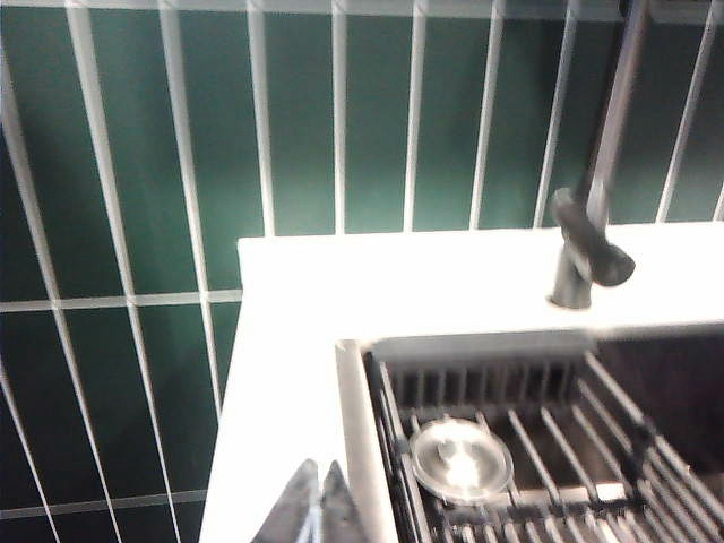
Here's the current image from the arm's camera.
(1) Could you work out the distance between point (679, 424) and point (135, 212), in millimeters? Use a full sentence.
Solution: The distance separating point (679, 424) and point (135, 212) is roughly 617 millimeters.
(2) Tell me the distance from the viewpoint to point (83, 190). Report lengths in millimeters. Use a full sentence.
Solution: The distance from the camera to point (83, 190) is 512 millimeters.
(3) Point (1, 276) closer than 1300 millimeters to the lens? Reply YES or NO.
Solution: YES
